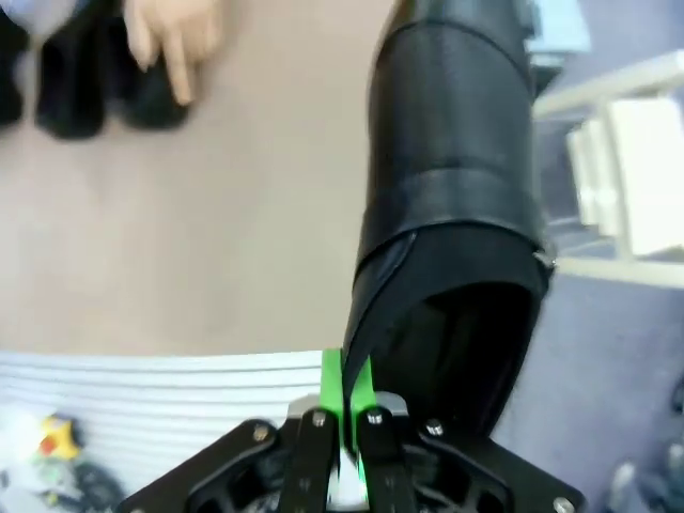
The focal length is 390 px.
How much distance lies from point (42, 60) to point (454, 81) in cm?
47.4

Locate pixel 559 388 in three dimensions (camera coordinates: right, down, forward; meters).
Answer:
(0.874, 0.494, 1.330)

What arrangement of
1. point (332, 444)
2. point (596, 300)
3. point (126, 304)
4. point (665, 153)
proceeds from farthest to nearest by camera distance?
point (596, 300), point (665, 153), point (126, 304), point (332, 444)

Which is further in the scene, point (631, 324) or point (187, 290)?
point (631, 324)

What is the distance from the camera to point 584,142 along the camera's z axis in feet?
3.360

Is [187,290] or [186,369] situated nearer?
[187,290]

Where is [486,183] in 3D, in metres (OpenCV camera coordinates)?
(0.048, -0.027, 0.120)

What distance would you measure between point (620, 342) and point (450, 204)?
1649mm

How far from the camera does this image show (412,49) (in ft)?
0.475

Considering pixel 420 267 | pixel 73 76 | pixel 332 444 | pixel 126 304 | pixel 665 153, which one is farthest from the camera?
pixel 665 153

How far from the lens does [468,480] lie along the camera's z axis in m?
0.091

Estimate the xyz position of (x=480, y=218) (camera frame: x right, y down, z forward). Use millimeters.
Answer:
(43, -14, 115)

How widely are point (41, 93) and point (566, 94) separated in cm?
91.6

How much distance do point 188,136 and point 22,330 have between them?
430mm

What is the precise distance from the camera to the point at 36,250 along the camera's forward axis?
44.5 centimetres

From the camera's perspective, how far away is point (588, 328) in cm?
128.7

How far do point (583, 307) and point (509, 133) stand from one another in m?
1.447

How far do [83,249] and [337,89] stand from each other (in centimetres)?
38.0

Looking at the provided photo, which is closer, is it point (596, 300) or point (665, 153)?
point (665, 153)

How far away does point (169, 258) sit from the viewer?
1.414ft

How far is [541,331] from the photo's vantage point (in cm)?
130.0

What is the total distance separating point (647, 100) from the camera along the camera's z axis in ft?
1.770

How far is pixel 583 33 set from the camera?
28.10 inches
